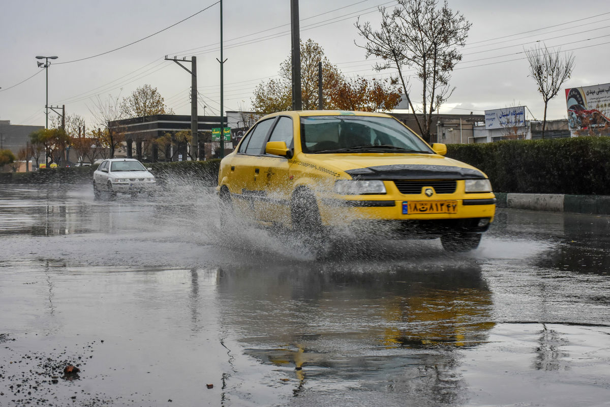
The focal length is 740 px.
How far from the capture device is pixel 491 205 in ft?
24.1

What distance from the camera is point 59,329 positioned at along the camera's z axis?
14.1 ft

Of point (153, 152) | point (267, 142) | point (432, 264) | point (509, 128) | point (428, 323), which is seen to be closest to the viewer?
point (428, 323)

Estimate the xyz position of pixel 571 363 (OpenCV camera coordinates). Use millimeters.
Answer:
(1250, 750, 3475)

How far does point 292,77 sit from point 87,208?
771 cm

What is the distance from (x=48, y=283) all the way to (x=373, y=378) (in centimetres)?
369

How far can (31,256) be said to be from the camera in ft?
25.8

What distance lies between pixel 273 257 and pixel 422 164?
1.77m

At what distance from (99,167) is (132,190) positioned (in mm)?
2514

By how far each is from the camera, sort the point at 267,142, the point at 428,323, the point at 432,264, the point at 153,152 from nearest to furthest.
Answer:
the point at 428,323 < the point at 432,264 < the point at 267,142 < the point at 153,152

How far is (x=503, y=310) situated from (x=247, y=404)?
2425 mm

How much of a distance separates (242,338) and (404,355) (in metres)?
0.92

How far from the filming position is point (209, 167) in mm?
28859

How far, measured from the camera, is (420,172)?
6.99 meters

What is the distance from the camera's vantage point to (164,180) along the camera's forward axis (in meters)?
33.5

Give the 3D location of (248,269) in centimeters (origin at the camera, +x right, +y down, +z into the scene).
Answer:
(-51, 60, 675)

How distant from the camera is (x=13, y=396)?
303 centimetres

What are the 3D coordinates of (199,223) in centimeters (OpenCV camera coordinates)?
(-166, 32, 1166)

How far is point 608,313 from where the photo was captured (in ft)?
15.3

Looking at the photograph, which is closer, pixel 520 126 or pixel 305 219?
pixel 305 219

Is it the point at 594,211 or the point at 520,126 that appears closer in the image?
the point at 594,211

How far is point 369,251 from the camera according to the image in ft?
24.8

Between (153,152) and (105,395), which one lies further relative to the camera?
(153,152)
